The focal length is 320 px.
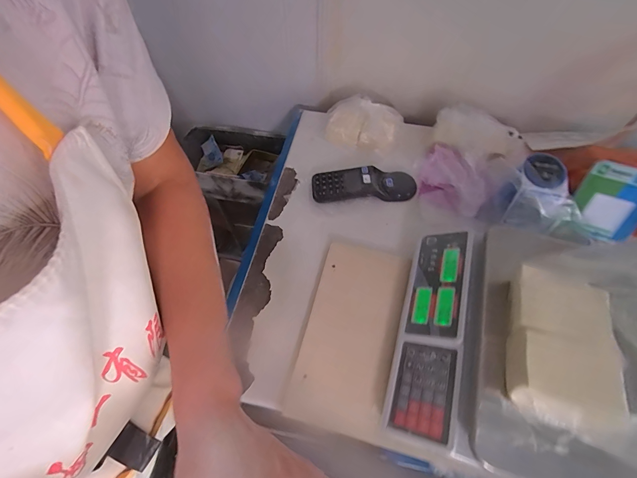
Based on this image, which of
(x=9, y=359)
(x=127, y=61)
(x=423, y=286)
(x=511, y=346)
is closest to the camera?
(x=9, y=359)

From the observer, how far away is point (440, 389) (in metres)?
0.41

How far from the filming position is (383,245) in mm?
609

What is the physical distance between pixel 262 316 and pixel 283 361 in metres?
0.09

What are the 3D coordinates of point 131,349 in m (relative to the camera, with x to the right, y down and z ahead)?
(-0.156, 0.093, 0.266)

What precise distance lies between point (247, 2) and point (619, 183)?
2.720ft

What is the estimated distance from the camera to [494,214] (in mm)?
620

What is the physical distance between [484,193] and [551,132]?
0.37 meters

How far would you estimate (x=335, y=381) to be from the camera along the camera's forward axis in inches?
19.13

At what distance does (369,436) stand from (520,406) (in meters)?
0.20

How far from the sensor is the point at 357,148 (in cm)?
74.5

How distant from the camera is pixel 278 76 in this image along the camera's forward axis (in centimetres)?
83.0

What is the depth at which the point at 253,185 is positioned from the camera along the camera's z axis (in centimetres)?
90.6

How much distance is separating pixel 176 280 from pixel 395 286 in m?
0.37

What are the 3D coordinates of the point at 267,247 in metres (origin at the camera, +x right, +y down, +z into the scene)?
(-0.100, 0.016, 0.621)

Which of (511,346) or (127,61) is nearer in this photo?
(127,61)

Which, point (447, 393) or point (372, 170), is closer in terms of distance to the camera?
point (447, 393)

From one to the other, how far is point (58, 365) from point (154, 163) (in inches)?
7.87

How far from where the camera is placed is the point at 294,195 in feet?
2.22

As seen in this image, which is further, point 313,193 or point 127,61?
point 313,193

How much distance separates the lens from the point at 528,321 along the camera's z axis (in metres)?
0.38

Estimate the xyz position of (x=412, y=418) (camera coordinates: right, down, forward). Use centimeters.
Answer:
(12.2, 23.4, 41.3)

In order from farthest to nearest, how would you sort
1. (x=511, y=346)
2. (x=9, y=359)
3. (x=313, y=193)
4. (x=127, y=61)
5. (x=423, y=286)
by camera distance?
(x=313, y=193) > (x=423, y=286) > (x=511, y=346) > (x=127, y=61) > (x=9, y=359)
